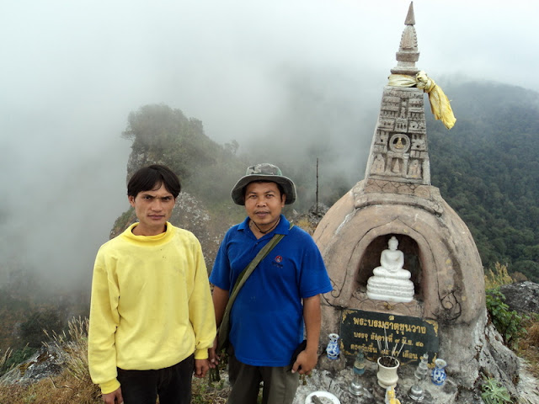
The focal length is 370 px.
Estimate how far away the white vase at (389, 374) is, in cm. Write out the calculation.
Edge pixels: (386, 355), (386, 389)
Physical size ≈ 34.7 cm
Size in the image = 389 - 355 = 34 px
Depth = focal length × physical size / size in the image = 370 × 34.7 / 34 = 377.6 cm
